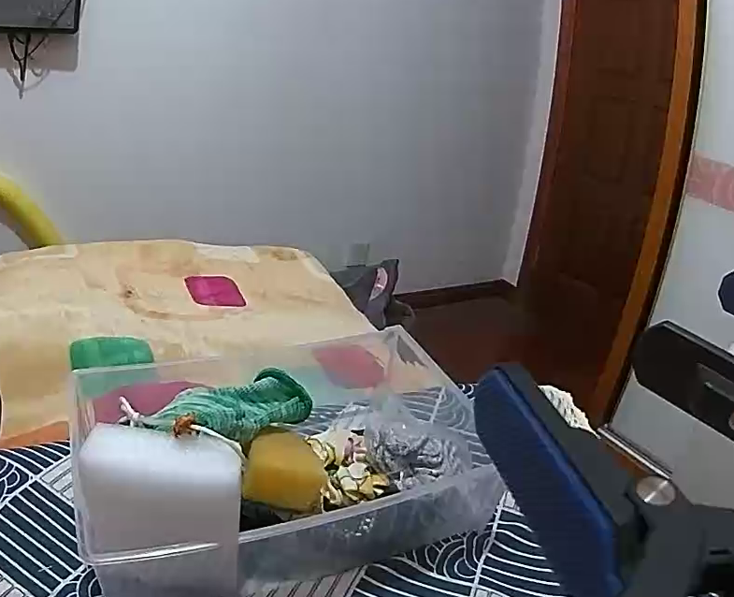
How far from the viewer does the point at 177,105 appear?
153.4cm

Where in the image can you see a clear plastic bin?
(286, 500)

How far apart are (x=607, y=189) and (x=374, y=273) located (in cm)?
101.7

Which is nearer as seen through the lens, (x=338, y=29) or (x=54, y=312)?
(x=54, y=312)

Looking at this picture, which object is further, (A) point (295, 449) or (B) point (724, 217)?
(B) point (724, 217)

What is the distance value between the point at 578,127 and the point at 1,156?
2.12 m

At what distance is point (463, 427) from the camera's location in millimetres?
389

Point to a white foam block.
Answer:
(160,490)

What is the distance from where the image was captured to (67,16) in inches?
47.04

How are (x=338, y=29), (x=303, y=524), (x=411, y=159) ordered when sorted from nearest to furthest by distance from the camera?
(x=303, y=524), (x=338, y=29), (x=411, y=159)

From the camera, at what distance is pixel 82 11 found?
1266 millimetres

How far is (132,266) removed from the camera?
89.9cm

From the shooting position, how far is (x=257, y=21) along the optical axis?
5.133 feet

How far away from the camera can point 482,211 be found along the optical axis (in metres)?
2.46

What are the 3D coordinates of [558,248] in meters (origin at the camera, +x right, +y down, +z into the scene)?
(0.836, -0.189, 2.398)

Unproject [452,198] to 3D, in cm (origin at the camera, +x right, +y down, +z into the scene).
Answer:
(35.3, -39.5, 231.7)

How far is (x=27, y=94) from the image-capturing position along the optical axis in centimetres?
127.6

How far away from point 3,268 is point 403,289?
68.25 inches

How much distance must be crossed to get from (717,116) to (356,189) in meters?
1.25
